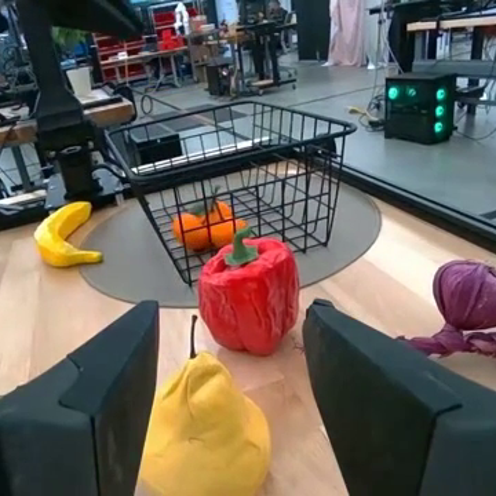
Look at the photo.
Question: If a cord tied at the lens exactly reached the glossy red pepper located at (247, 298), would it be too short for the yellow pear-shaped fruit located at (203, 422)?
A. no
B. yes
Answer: A.

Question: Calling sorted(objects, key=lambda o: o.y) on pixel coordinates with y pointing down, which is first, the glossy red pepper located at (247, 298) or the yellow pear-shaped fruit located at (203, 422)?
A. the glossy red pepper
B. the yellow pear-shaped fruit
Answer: A.

